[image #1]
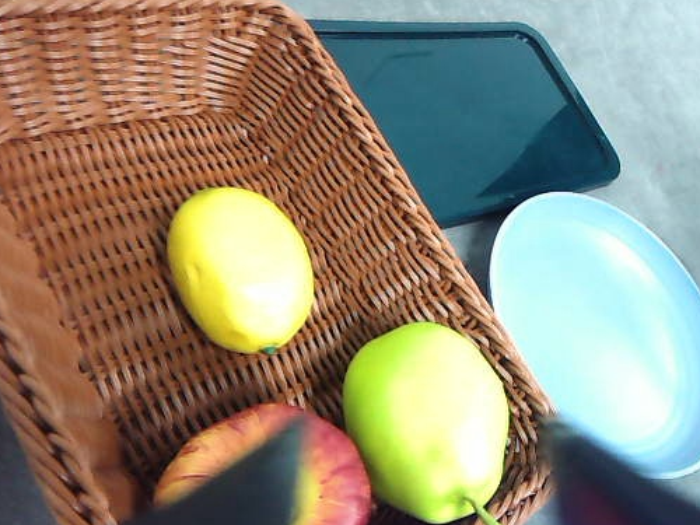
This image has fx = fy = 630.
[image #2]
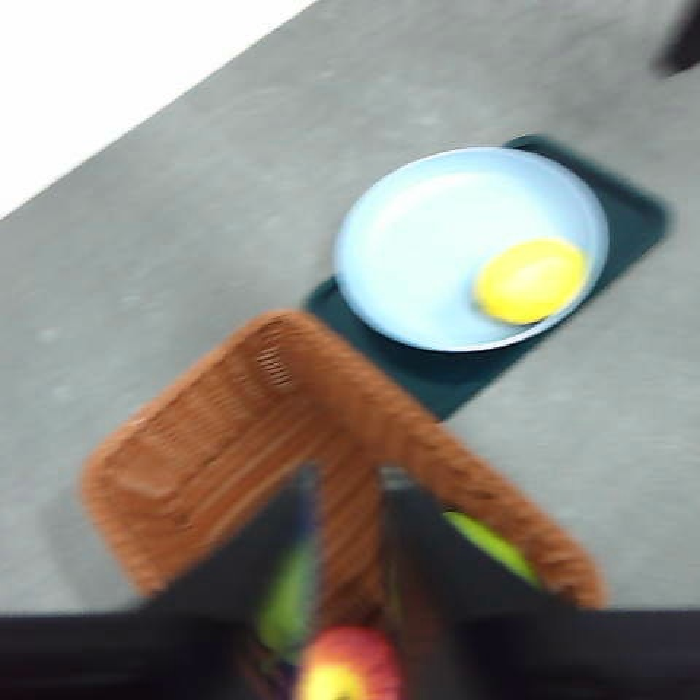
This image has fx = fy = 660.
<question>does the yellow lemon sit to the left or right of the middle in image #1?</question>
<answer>left</answer>
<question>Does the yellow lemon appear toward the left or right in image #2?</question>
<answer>right</answer>
